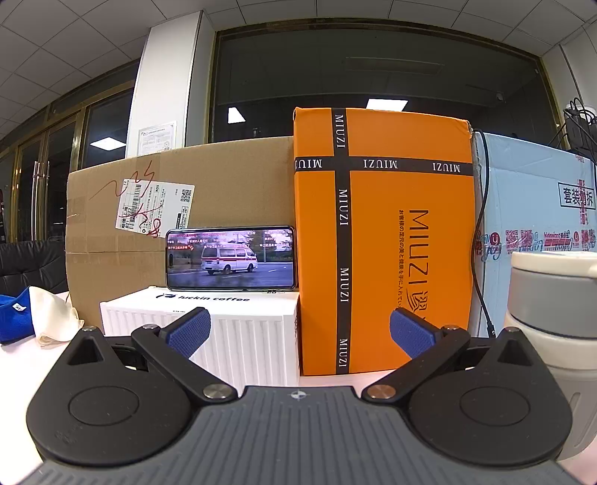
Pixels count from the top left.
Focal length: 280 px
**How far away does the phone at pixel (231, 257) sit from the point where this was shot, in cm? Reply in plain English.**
The z-distance from the camera to the phone at pixel (231, 257) is 32.2 centimetres.

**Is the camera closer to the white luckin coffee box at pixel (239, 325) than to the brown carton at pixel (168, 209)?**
yes

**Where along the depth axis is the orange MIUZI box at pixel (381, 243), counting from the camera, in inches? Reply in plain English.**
The orange MIUZI box at pixel (381, 243) is at a depth of 11.0 inches.

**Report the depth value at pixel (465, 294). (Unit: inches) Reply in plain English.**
Pixel (465, 294) has a depth from the camera of 11.2 inches.

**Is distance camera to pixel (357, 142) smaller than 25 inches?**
yes

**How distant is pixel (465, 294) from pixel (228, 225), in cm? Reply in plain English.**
As the crow flies, pixel (228, 225) to pixel (465, 294) is 30.3 centimetres.

